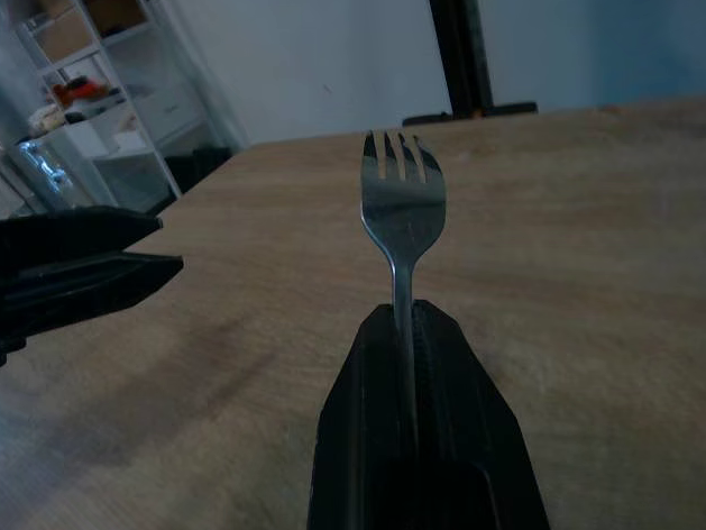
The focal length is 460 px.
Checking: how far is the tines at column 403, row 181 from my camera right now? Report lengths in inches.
5.0 in

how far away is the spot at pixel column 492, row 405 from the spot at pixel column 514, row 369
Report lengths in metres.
0.124 m

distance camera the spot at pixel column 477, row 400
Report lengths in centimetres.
7.2 cm

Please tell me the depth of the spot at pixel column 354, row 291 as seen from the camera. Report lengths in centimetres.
27.1 cm

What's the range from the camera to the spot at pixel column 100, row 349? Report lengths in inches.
13.0 in

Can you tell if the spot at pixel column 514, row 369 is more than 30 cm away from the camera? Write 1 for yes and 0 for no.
0

